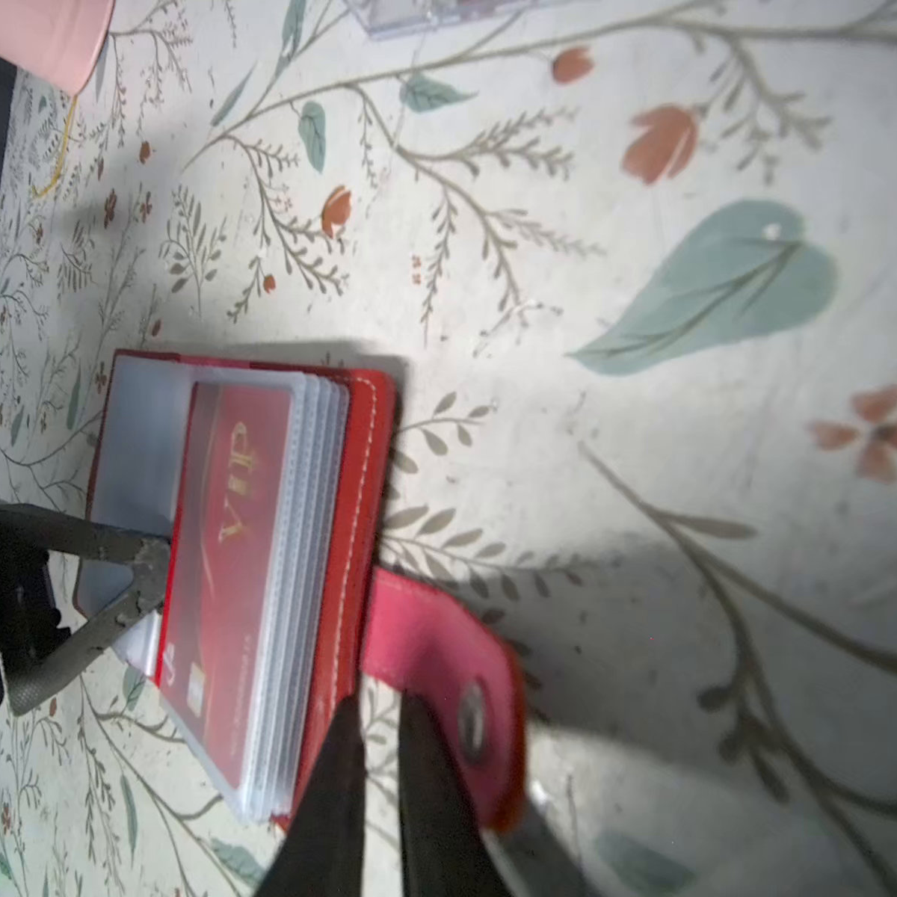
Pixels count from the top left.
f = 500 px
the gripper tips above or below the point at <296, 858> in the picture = above
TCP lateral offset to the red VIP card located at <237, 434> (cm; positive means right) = -3.7
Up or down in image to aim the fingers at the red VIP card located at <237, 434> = up
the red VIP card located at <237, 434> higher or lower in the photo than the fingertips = higher
